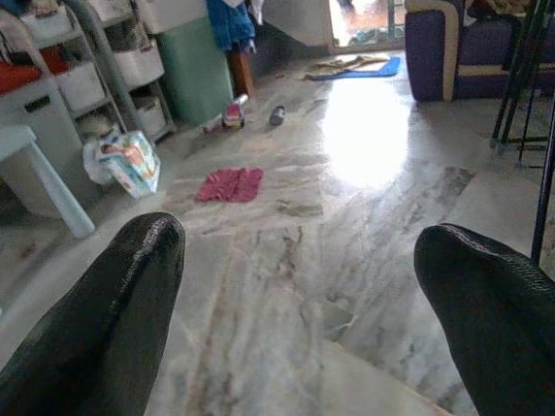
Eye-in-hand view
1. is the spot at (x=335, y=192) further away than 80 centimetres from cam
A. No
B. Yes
B
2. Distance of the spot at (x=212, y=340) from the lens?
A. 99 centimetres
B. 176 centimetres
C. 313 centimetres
A
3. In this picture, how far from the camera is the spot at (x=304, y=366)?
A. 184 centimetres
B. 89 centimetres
B
